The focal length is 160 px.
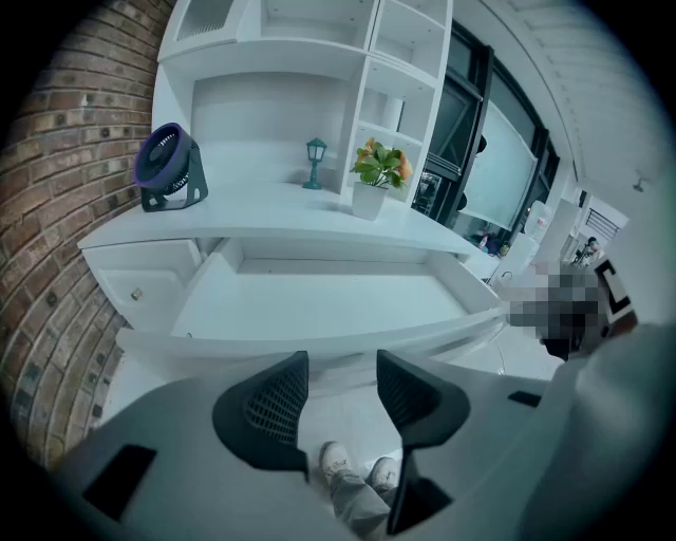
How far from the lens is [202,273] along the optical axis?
7.29 inches

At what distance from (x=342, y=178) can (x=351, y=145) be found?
113mm

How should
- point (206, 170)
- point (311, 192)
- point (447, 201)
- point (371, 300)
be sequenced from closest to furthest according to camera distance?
1. point (371, 300)
2. point (311, 192)
3. point (206, 170)
4. point (447, 201)

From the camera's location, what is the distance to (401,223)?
351mm

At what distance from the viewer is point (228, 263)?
267mm

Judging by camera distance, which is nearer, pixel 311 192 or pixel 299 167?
pixel 311 192

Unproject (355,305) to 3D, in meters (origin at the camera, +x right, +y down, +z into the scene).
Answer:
(0.027, 0.061, 0.296)

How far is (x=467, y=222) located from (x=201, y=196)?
7.889 feet

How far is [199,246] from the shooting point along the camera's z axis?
213 millimetres

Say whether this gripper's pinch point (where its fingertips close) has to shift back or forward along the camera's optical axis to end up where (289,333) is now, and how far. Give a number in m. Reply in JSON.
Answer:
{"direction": "forward", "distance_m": 0.116}

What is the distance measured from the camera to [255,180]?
62.4 centimetres

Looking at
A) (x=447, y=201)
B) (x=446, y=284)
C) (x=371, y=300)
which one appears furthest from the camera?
(x=447, y=201)

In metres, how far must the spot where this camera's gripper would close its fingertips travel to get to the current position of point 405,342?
0.046

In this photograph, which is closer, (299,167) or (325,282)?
(325,282)

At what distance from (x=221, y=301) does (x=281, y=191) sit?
37.2cm

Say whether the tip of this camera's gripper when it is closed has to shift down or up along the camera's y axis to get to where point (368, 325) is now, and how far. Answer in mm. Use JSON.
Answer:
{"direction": "down", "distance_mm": 36}

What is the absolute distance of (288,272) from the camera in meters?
0.343

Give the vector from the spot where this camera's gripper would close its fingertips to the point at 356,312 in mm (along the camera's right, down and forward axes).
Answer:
(20, 17, 175)

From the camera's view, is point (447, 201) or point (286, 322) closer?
point (286, 322)

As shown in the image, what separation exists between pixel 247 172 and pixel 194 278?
2.216ft

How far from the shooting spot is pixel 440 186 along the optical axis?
50.87 inches

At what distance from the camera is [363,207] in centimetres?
30.2

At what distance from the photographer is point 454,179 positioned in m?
1.137

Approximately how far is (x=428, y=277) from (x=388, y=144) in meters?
0.589

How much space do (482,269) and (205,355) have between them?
2448 millimetres

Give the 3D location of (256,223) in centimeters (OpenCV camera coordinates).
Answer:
(-12.7, -7.5, 21.8)

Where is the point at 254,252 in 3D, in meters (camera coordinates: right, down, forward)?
(-0.207, -0.051, 0.351)
